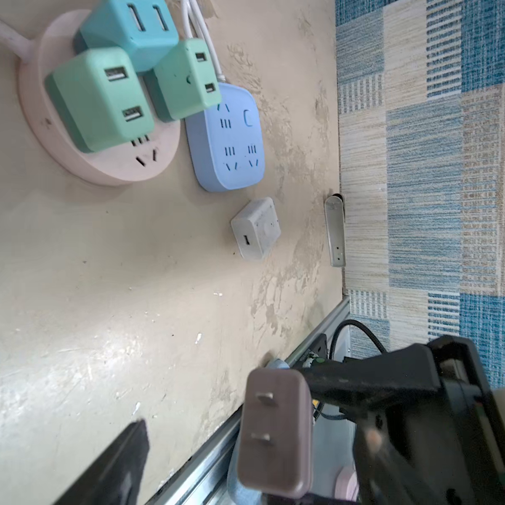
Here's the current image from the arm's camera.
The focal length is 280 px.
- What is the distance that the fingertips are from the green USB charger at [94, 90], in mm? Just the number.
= 147
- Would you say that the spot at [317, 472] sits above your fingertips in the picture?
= no
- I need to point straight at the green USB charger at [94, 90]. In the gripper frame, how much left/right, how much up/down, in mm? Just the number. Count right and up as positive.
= [-73, 89]
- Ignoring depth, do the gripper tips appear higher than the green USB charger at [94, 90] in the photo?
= no
